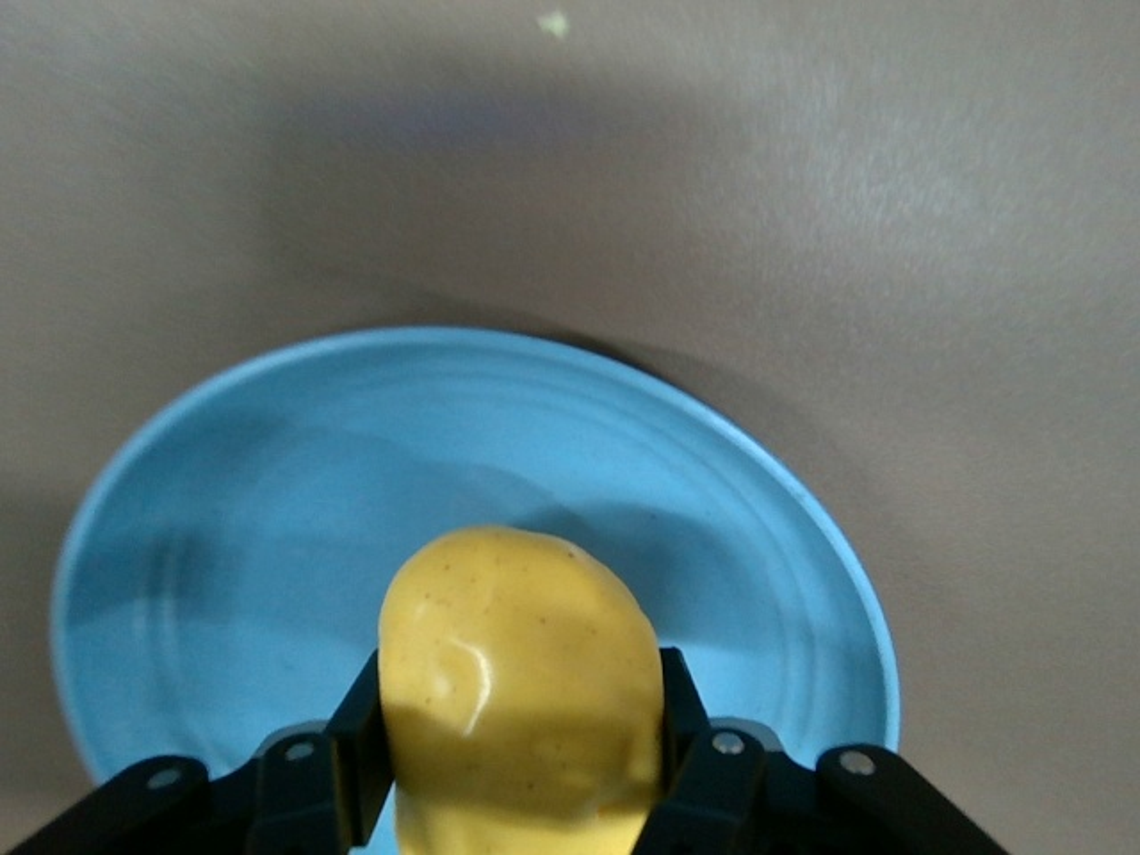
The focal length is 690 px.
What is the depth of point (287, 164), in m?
0.147
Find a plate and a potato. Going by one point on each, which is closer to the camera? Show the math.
Plate: pixel (232, 517), depth ≈ 16.9 cm
Potato: pixel (515, 668), depth ≈ 12.9 cm
Depths: 12.9 < 16.9
Closer to the camera: potato
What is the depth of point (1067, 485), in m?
0.157
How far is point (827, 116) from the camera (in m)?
0.136
